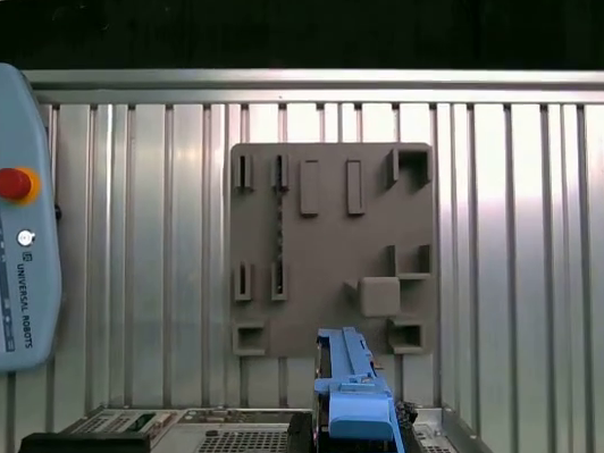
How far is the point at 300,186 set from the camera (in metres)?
0.45

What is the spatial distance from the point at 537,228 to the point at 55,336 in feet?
1.63

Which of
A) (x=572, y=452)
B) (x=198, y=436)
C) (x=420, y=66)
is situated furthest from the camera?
(x=420, y=66)

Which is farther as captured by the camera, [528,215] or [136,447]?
[528,215]

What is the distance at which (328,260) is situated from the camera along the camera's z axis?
17.83 inches

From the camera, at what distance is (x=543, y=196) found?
1.509ft

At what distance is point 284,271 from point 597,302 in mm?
328

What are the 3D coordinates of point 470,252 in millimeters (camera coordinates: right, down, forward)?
(176, 27, 458)

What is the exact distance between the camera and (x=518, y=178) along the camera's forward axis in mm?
462

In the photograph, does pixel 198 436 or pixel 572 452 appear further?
pixel 572 452

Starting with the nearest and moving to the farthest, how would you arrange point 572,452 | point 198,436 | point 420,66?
point 198,436 < point 572,452 < point 420,66

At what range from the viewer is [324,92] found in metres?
0.48

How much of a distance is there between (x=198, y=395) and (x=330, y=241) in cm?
20.7

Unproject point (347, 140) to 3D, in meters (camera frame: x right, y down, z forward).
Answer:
(0.048, -0.089, 0.470)

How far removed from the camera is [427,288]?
0.45m

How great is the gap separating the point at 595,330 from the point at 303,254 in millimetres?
315

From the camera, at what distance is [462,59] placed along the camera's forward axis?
1294 millimetres

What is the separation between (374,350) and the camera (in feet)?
1.47

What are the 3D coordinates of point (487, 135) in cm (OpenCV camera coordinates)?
(19.6, -9.6, 46.8)

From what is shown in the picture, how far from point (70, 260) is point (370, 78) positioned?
364 mm

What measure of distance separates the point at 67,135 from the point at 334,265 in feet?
1.01

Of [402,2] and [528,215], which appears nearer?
[528,215]

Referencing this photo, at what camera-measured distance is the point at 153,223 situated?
0.47 m
